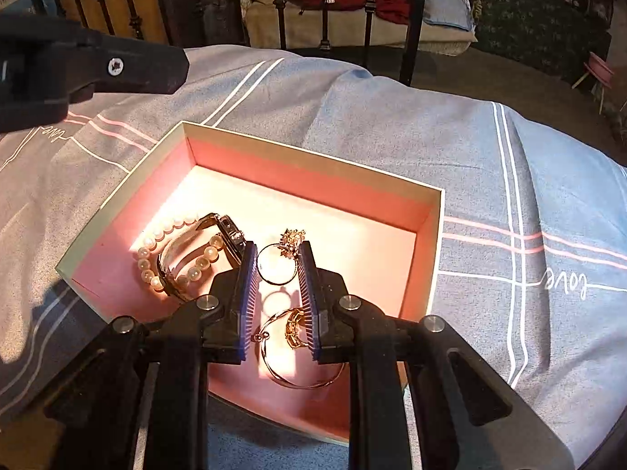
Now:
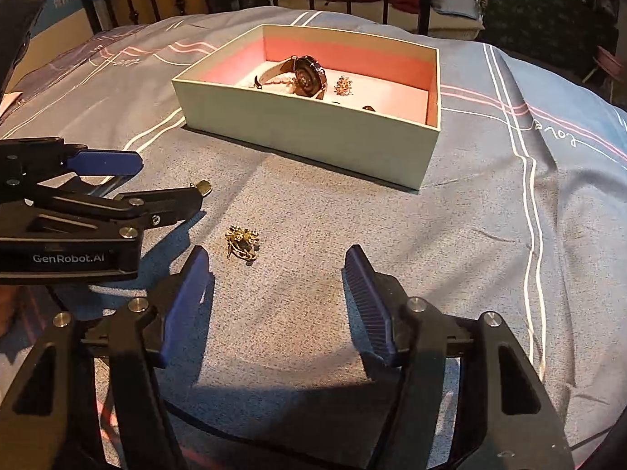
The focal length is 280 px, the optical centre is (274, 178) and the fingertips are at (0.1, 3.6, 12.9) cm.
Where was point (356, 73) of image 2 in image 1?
[317, 202]
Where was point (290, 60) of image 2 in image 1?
[210, 217]
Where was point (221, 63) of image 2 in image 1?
[130, 199]
